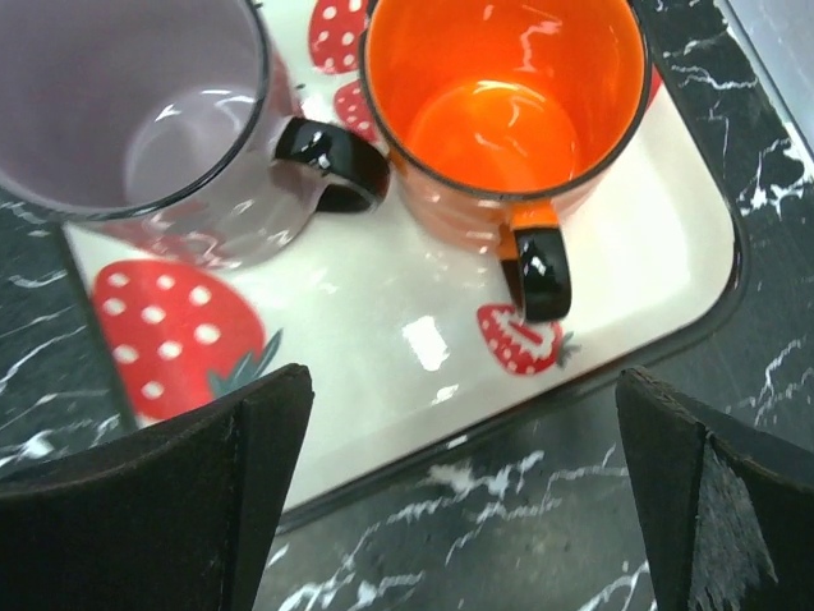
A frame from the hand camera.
What distance along the pointing axis separates the jaws from the orange cup in inches? Leave out the unit.
6.0
If the gripper were to line up with the orange cup, would it shift left or right?
right
